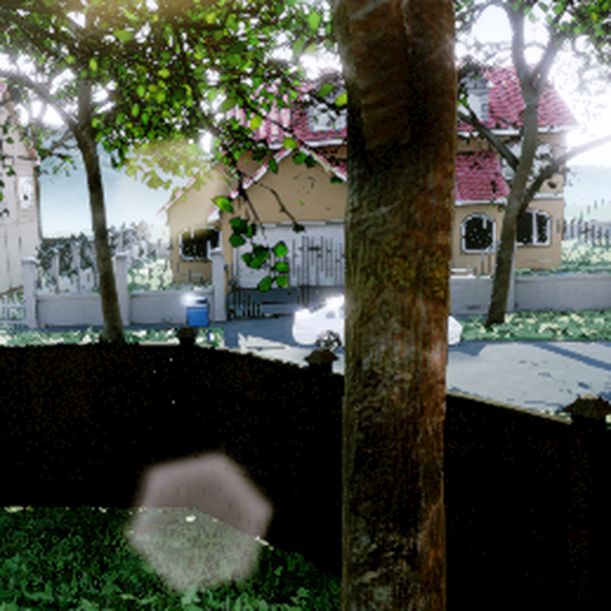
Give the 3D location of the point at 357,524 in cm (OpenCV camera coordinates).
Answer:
(20, 93, 323)

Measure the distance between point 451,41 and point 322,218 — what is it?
27.2 m

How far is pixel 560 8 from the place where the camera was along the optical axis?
1077 centimetres

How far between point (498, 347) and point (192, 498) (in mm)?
13194

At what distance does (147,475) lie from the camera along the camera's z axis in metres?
10.4

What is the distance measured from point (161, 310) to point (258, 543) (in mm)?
17342

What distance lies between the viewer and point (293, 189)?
2994cm

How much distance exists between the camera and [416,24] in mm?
3051

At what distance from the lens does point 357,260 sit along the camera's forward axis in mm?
3210

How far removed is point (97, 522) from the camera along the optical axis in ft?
32.1

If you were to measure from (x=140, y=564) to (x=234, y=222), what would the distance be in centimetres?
560

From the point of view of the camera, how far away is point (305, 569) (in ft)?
29.0

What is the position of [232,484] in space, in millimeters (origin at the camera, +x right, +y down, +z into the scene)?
(-999, 2361, 9773)

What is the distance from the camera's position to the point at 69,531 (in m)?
9.49

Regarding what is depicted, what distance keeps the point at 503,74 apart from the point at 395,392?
39307mm

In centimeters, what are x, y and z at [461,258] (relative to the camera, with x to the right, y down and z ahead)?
(649, -198, 3465)

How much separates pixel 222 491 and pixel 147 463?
1.22 m

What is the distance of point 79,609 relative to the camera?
7585 mm
